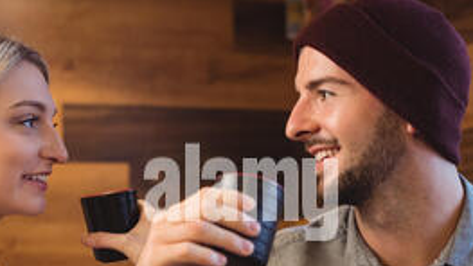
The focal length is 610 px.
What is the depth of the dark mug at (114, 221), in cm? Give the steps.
Endpoints: (111, 192), (111, 263)
True span: about 9.2 cm
Span in the image = 263 - 192 = 71 px
Distance = focal length * true span / span in the image = 610 * 9.2 / 71 = 79.0 cm
